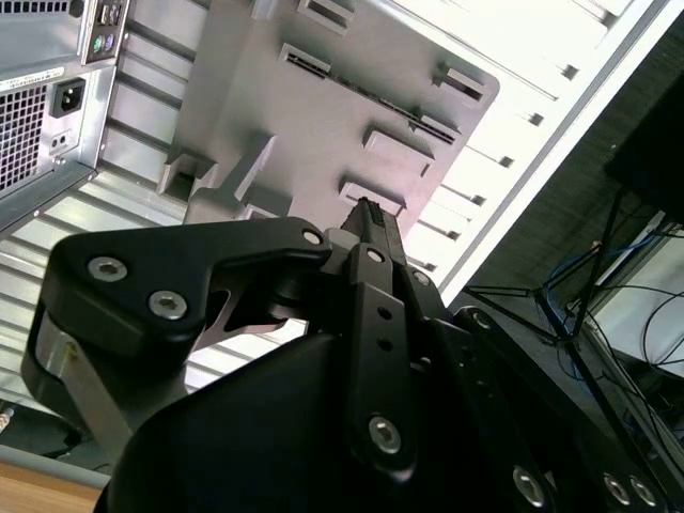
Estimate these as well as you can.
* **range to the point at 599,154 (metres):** 1.150
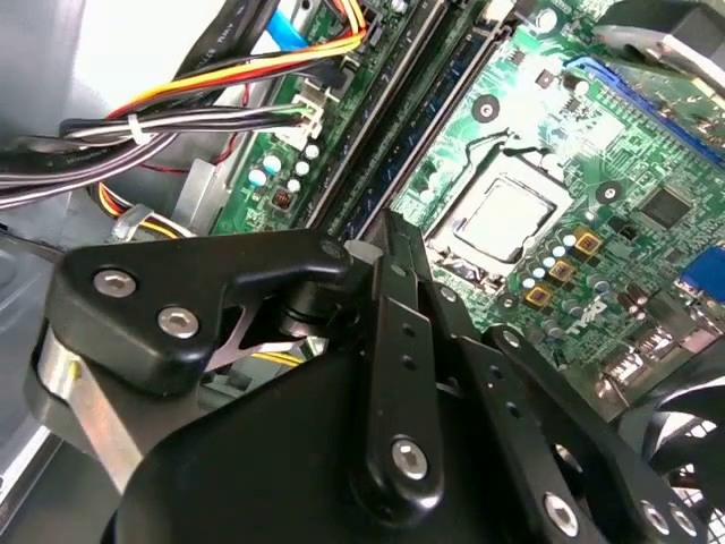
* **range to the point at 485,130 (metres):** 0.197
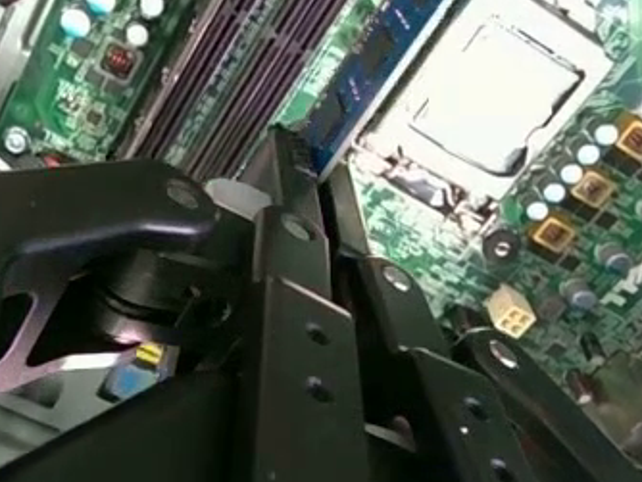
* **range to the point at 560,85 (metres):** 0.220
